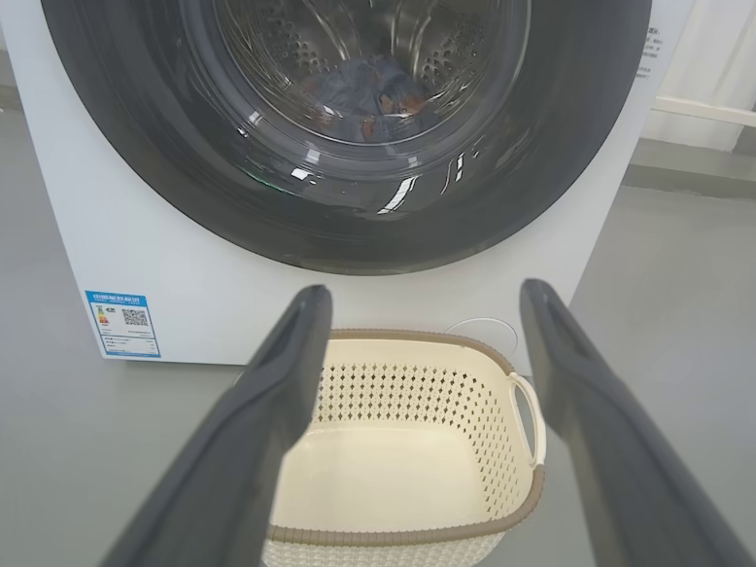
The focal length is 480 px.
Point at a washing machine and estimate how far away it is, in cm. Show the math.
Position in the image: (281, 77)
Edges: (27, 122), (643, 122)
Size in pixels = 643 - 27 = 616 px
Actual size ≈ 56.7 cm
Distance from the camera = focal length · actual size / size in pixels = 480 · 56.7 / 616 = 44.2 cm
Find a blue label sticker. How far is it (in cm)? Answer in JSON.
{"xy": [121, 310], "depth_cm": 53.1}
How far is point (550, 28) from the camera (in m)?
0.386
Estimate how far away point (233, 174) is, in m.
0.429
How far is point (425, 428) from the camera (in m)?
0.585
